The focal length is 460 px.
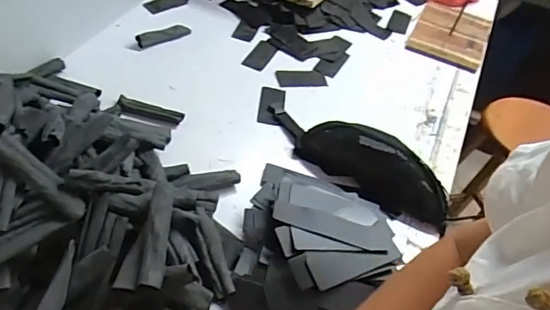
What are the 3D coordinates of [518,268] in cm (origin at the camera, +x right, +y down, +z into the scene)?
(13.8, 6.4, 29.5)

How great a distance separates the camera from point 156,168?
2.706ft

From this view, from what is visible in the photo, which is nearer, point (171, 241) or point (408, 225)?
point (171, 241)

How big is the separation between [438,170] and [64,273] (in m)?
0.734

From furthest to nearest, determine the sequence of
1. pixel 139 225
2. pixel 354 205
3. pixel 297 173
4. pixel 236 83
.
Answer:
pixel 236 83 > pixel 297 173 > pixel 354 205 > pixel 139 225

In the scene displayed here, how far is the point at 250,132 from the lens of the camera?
98.9cm

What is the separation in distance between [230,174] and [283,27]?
0.572 m

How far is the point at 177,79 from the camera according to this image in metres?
1.080

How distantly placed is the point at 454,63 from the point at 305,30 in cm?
39.8

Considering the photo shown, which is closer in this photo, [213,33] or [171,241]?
[171,241]

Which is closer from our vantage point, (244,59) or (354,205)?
(354,205)

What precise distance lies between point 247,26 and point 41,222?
2.739 ft

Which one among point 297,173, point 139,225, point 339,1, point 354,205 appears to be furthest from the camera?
point 339,1

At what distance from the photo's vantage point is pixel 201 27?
121.8cm

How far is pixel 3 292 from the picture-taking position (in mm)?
571

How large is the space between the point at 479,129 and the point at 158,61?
999mm

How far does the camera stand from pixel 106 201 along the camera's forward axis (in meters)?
0.646

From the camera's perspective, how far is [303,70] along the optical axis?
117.4cm

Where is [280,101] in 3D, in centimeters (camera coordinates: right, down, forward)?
(0.9, -12.4, 107.2)

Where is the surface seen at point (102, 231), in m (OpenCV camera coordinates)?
(-0.253, 0.113, 0.651)

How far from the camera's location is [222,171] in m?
0.866

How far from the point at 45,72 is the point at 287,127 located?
1.804ft

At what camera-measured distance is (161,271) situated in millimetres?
618
